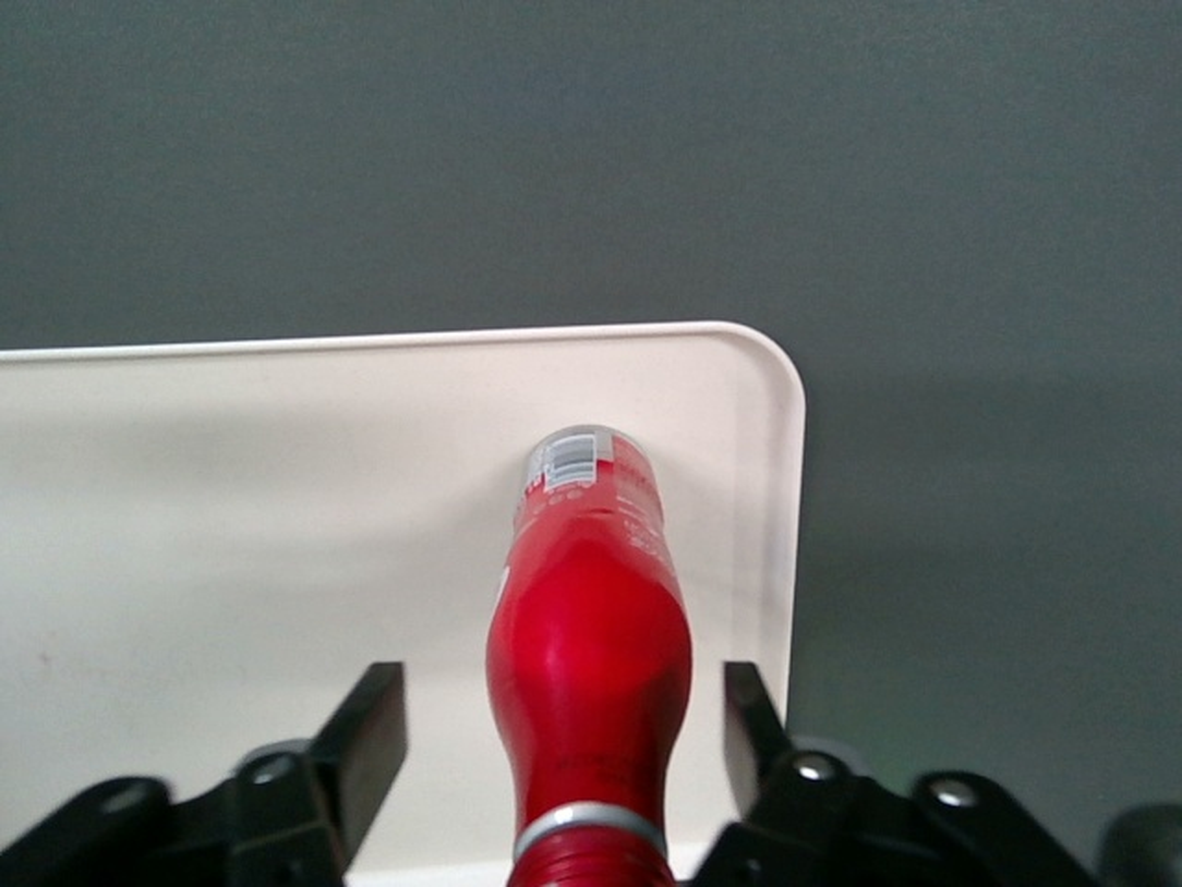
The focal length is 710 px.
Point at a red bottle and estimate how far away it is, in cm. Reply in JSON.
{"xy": [588, 636], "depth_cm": 14.0}
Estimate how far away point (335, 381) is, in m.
0.258
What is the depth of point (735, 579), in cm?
29.2
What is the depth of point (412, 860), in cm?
33.2
